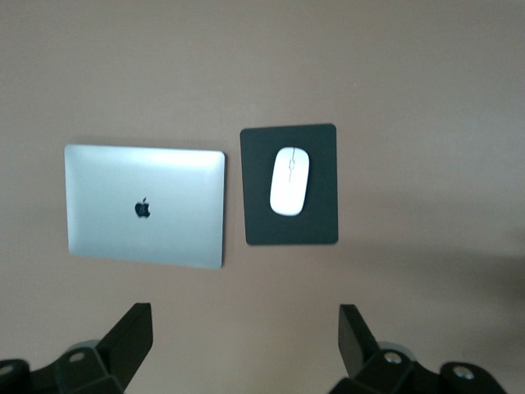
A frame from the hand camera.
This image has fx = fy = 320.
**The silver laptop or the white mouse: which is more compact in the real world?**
the white mouse

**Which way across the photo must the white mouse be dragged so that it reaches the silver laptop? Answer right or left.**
left

